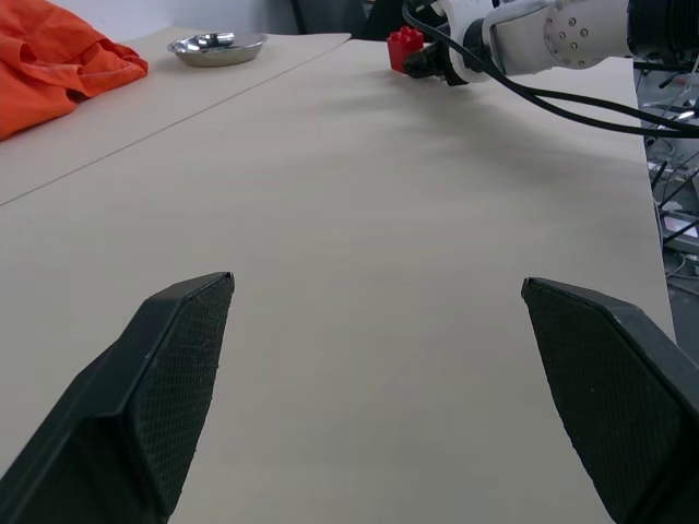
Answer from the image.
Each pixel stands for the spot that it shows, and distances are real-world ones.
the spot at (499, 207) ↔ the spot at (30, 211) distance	33 centimeters
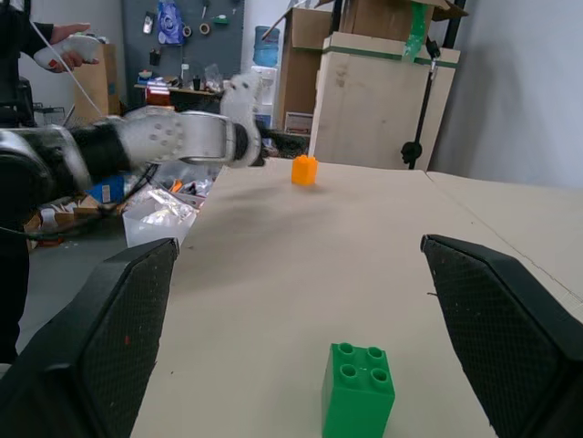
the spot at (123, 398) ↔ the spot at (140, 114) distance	36 centimeters
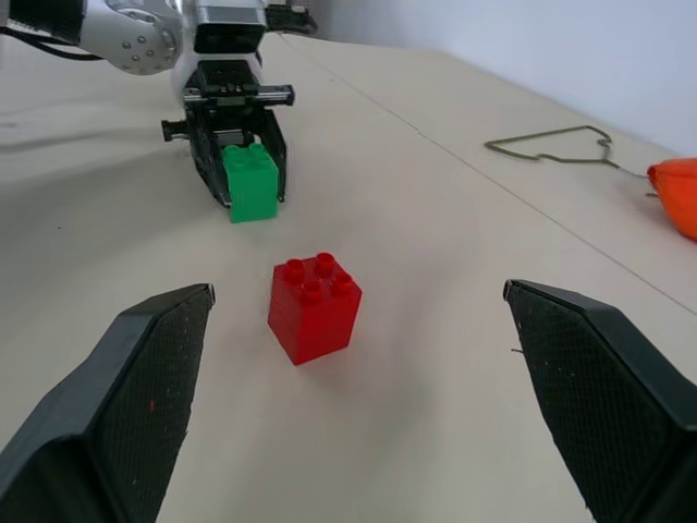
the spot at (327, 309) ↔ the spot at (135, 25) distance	27 centimeters
